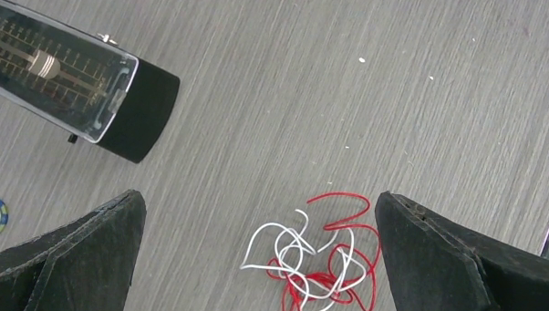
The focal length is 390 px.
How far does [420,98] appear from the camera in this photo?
0.342m

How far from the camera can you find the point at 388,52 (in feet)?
1.156

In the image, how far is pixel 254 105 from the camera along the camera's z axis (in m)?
0.367

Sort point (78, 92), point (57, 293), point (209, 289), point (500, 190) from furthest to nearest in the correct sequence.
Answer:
point (209, 289)
point (500, 190)
point (78, 92)
point (57, 293)

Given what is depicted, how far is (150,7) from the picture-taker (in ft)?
1.311

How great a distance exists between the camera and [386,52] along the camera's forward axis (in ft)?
1.157

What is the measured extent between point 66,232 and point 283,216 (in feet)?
0.845

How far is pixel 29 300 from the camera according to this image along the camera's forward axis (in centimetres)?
7.5

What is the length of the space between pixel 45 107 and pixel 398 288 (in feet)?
0.850

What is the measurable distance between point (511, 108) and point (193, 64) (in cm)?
28.7

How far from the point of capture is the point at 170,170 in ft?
1.220

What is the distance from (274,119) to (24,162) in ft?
0.858

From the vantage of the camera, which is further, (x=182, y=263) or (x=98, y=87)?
(x=182, y=263)

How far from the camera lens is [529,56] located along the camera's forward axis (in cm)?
33.2

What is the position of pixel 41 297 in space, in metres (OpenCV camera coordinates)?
(-0.047, 0.029, 0.079)

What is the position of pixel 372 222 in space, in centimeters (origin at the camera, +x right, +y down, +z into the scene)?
(8.3, 5.6, 33.5)

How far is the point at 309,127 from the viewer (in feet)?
1.165

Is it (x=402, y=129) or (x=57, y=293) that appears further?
(x=402, y=129)

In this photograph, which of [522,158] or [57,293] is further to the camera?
[522,158]

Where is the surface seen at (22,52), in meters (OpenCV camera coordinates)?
(-0.157, -0.064, 0.241)

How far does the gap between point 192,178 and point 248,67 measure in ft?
0.384

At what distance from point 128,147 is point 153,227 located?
0.257 ft

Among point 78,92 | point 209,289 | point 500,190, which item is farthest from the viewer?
point 209,289
